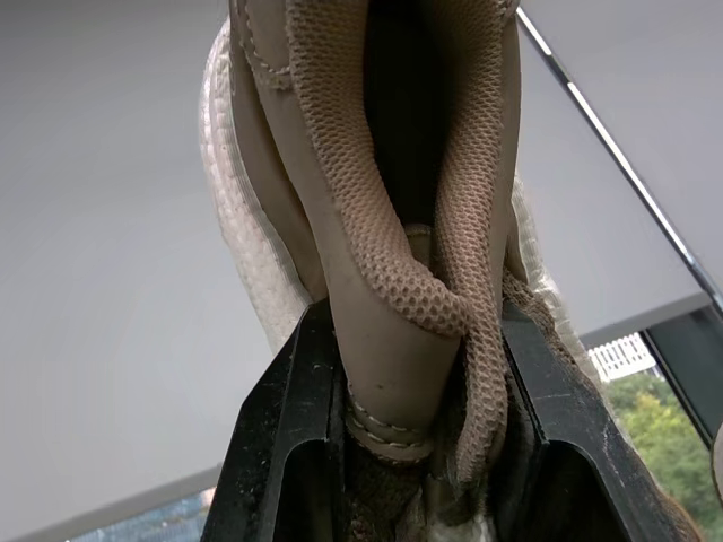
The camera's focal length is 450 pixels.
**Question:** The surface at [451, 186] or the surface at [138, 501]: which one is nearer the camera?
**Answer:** surface at [451, 186]

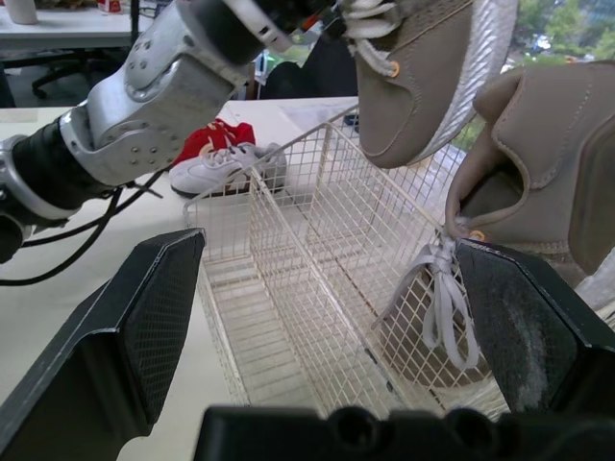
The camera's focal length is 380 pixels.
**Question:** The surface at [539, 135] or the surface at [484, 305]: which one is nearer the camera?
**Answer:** surface at [484, 305]

